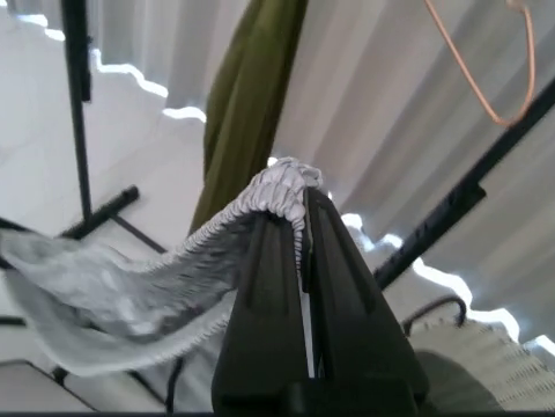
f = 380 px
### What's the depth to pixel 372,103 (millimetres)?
It's about 1197 mm away.

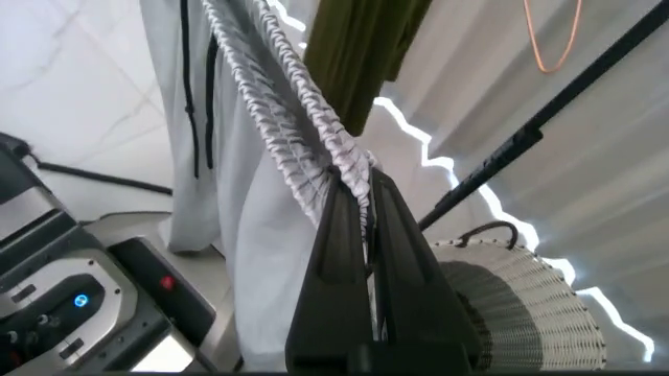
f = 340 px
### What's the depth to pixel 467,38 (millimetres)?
It's about 1184 mm away.

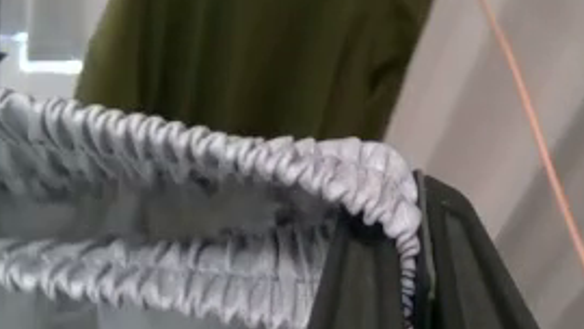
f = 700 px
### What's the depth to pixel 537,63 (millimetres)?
It's about 1140 mm away.

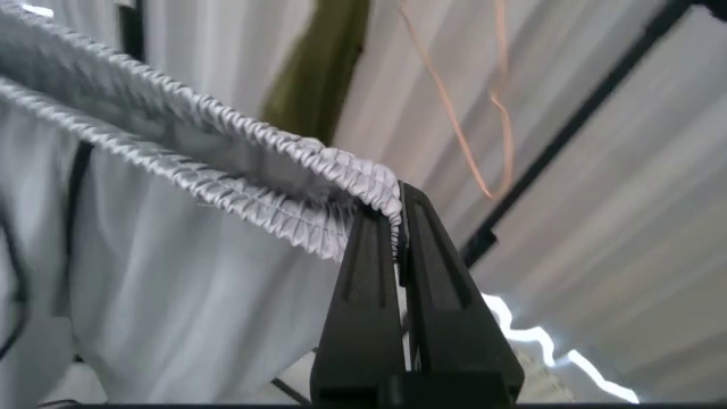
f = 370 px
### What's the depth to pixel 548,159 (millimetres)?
It's about 477 mm away.

